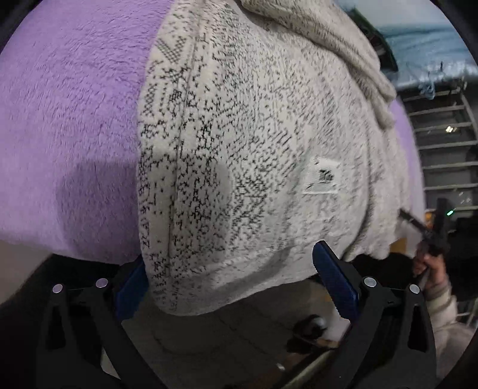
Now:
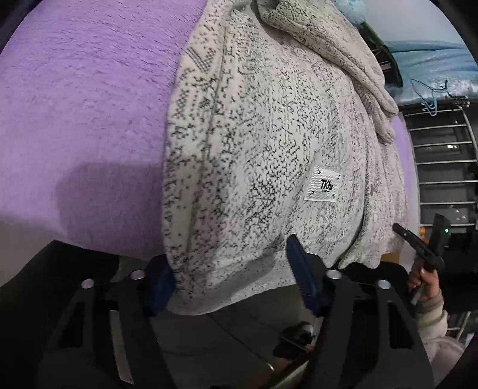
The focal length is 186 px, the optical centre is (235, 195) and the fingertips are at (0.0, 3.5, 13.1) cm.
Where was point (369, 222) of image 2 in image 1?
[374, 212]
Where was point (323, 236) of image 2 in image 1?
[326, 231]
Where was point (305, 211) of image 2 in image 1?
[304, 206]
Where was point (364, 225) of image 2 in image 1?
[370, 216]
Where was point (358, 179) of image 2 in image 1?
[360, 166]
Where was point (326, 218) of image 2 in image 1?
[328, 212]
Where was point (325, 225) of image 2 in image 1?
[328, 219]
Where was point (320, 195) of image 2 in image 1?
[320, 188]
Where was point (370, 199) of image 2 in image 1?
[374, 188]
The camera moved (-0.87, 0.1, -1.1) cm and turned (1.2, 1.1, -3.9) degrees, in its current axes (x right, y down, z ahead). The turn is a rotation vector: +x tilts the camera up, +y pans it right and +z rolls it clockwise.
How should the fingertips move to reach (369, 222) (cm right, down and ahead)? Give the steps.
Same point in image 1: (374, 212)
Lens distortion: too large to triangulate
Depth: about 20.2 cm
Right of the camera: about 18.0 cm
Down from the camera: about 3.5 cm
Offset = (right, down, depth) - fingertips = (18.0, 3.5, 20.2) - (0.0, 3.5, 13.1) = (18.0, 0.0, 7.1) cm
Would closing now pinch that exact spot? no
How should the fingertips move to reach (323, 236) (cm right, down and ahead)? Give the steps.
Same point in image 1: (326, 231)
Lens distortion: too large to triangulate
Depth: about 15.7 cm
Right of the camera: about 8.2 cm
Down from the camera: about 3.8 cm
Offset = (right, down, depth) - fingertips = (8.2, 3.8, 15.7) - (0.0, 3.5, 13.1) = (8.2, 0.3, 2.6) cm
Would closing now pinch that exact spot? no
